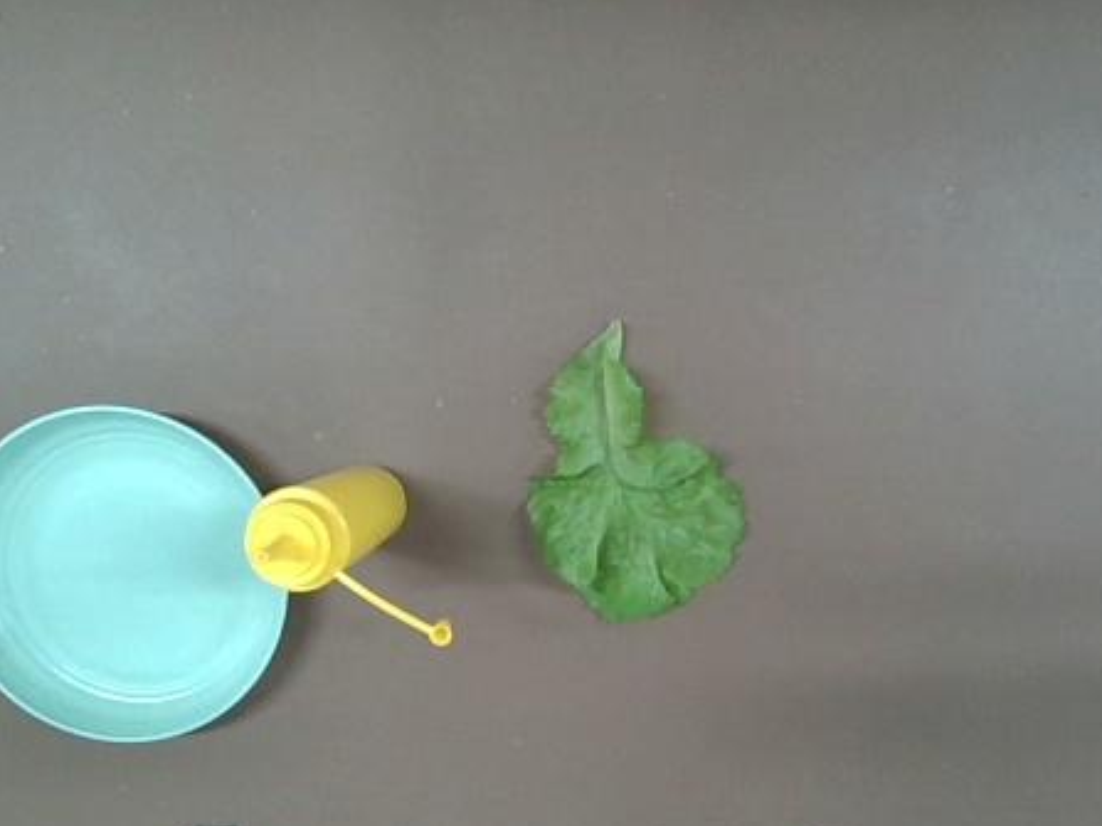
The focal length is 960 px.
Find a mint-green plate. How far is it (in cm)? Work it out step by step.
Position in the image: (107, 597)
Opposite edges: (66, 410), (155, 738)
Apparent size = sqrt((155 - 66)^2 + (738 - 410)^2) = 340 px
Real size ≈ 19.7 cm
Depth = focal length * real size / apparent size = 960 * 19.7 / 340 = 55.6 cm
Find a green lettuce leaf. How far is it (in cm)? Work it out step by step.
Position in the image: (639, 519)
Opposite edges: (550, 395), (692, 594)
Apparent size = sqrt((692 - 550)^2 + (594 - 395)^2) = 244 px
Real size ≈ 14.3 cm
Depth = focal length * real size / apparent size = 960 * 14.3 / 244 = 56.3 cm
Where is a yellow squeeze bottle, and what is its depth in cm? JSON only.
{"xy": [321, 523], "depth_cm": 41.7}
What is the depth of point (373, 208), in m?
0.54
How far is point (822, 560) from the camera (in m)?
0.57
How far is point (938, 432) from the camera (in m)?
0.56
